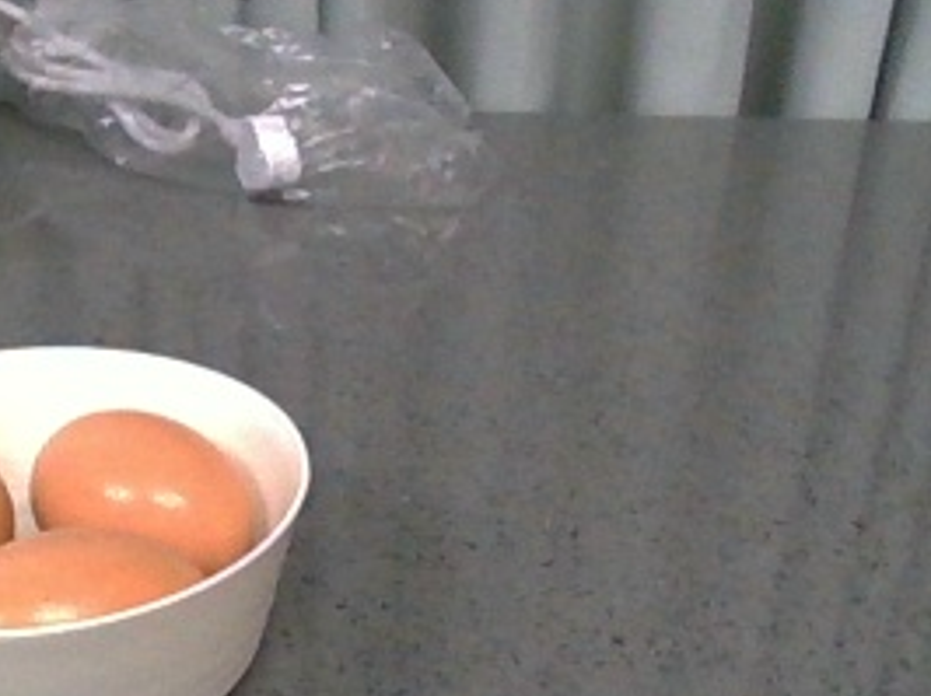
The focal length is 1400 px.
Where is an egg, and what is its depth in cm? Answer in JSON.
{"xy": [138, 473], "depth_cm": 30.6}
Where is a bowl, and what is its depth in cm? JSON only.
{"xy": [75, 694], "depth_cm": 25.9}
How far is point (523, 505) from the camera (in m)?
0.377
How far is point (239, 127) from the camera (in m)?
0.592
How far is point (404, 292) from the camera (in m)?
0.508
